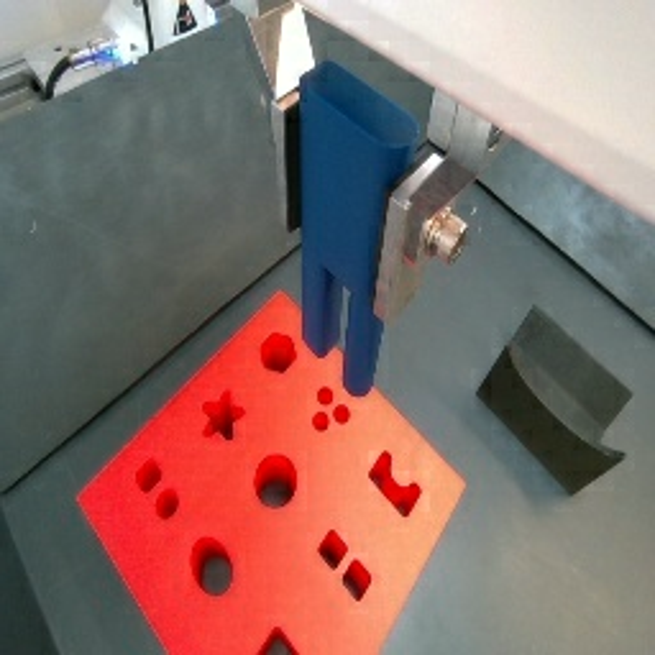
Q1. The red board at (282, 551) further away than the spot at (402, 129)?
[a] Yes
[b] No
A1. a

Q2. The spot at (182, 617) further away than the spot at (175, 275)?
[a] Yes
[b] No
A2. b

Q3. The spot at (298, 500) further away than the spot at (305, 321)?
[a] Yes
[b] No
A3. a

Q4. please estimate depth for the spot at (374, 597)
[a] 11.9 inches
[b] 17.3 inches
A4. a

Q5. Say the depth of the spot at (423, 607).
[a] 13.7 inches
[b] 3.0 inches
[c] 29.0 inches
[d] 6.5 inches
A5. a

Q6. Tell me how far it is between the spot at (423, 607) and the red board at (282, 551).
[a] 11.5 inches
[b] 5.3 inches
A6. b

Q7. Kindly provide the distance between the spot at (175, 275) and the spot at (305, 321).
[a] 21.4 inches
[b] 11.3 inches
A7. b

